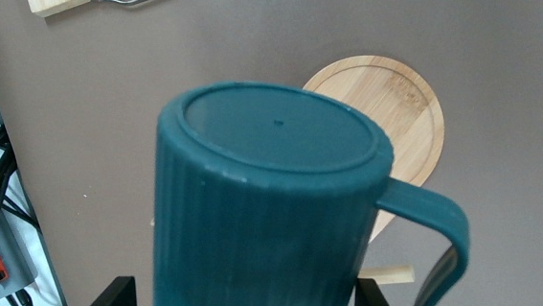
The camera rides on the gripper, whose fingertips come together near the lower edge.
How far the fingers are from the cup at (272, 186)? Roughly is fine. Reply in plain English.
Distance from the claw tips to the cup at (272, 186) is estimated at 9 cm.
